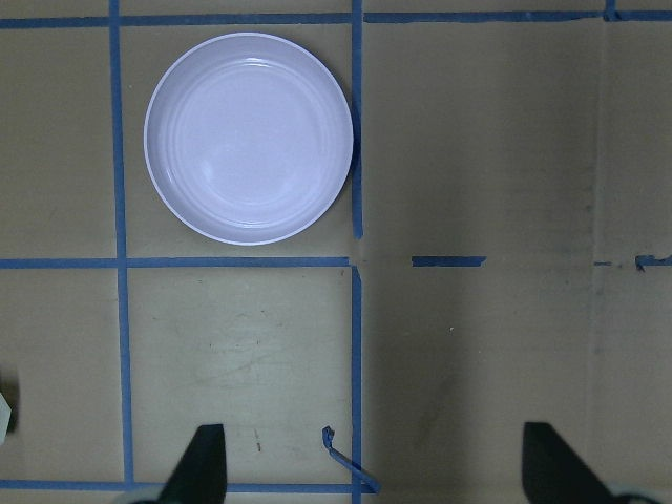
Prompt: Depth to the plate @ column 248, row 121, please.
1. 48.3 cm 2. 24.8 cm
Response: 1.

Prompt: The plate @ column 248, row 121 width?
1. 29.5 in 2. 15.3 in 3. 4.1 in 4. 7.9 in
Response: 4.

